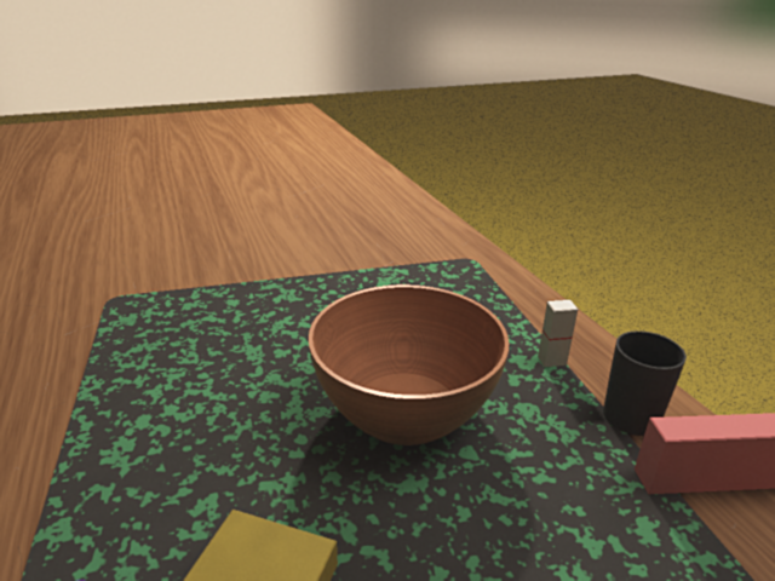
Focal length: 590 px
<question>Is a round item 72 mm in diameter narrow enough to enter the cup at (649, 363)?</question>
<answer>No.</answer>
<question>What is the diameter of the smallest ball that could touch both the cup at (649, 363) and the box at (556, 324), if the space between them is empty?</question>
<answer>~48 mm.</answer>
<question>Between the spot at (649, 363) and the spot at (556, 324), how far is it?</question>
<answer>~76 mm.</answer>
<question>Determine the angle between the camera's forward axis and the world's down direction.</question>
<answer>~60 deg.</answer>
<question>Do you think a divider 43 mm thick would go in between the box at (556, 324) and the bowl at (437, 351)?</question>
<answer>Yes.</answer>
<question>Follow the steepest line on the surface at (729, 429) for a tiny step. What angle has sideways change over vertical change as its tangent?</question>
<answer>~90 deg.</answer>
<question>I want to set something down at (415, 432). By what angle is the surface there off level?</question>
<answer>~64 deg.</answer>
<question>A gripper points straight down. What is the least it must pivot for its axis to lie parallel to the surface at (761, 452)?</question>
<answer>~0 deg.</answer>
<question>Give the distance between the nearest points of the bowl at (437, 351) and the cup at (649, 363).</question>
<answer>~79 mm.</answer>
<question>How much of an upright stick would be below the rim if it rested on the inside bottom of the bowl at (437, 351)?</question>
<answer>~67 mm.</answer>
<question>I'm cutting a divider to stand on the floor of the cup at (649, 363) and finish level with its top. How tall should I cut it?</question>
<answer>~61 mm.</answer>
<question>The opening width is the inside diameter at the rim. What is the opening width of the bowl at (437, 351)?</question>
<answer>~137 mm.</answer>
